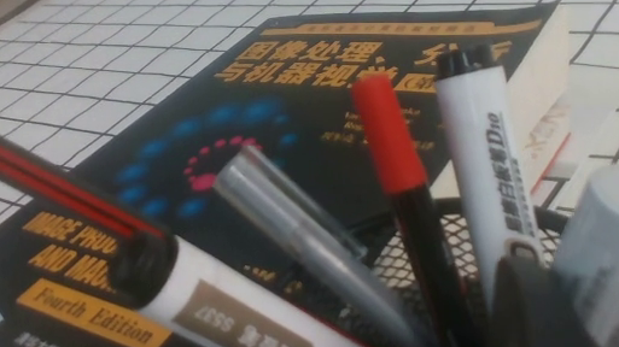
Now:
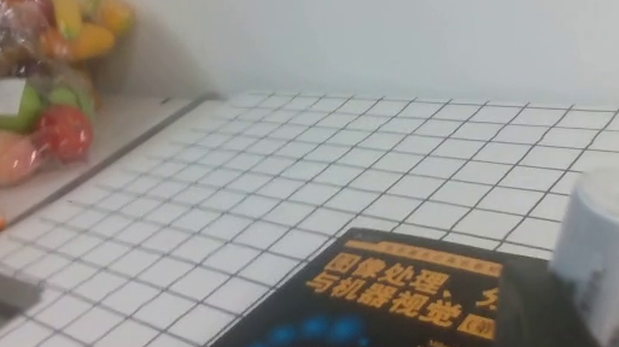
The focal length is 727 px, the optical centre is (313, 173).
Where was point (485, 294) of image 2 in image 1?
[425, 53]
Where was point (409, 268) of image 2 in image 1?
[335, 43]
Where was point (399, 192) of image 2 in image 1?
[329, 0]
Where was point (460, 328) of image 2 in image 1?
[396, 88]
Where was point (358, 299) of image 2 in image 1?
[275, 80]
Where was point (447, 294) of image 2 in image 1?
[380, 60]
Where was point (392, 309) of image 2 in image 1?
[315, 82]
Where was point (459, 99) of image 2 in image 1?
out of view
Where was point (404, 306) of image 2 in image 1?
[330, 78]
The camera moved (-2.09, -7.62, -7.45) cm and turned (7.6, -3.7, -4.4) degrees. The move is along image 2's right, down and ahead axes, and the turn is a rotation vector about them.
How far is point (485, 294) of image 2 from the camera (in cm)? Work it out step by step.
Same point in image 1: (425, 53)
Lens distortion: small
Corrected for the turn = (425, 53) rotated by (-7.6, 3.7, 4.4) degrees = (477, 160)
Parallax in y = 160 − 294 = -134 px
Pixels from centre = 160 − 173 = -13 px
Depth = (focal length × move down − pixels from centre × move ahead) ÷ parallax = (727 × (-7.62) − (-13) × (-7.45)) ÷ (-134) = (-5539.74 − 96.85) ÷ (-134) = -5636.59 ÷ (-134) = 42.1 cm
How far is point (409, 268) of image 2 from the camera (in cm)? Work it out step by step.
Same point in image 1: (335, 43)
Lens distortion: small
Corrected for the turn = (335, 43) rotated by (-7.6, 3.7, 4.4) degrees = (388, 144)
Parallax in y = 144 − 268 = -124 px
Pixels from centre = 144 − 173 = -29 px
Depth = (focal length × move down − pixels from centre × move ahead) ÷ parallax = (727 × (-7.62) − (-29) × (-7.45)) ÷ (-124) = (-5539.74 − 216.05) ÷ (-124) = -5755.79 ÷ (-124) = 46.4 cm
